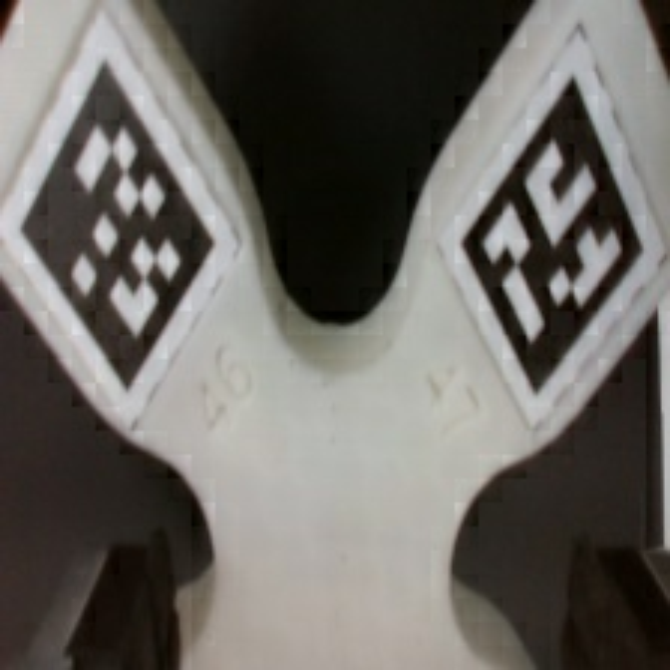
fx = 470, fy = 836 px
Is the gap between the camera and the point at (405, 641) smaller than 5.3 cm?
no
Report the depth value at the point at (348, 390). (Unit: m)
about 0.076 m
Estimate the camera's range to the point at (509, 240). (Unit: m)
about 0.076 m
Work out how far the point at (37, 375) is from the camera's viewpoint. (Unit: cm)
about 11.1 cm
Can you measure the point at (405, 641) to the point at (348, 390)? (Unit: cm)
about 3.1 cm
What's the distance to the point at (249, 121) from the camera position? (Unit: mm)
about 102 mm
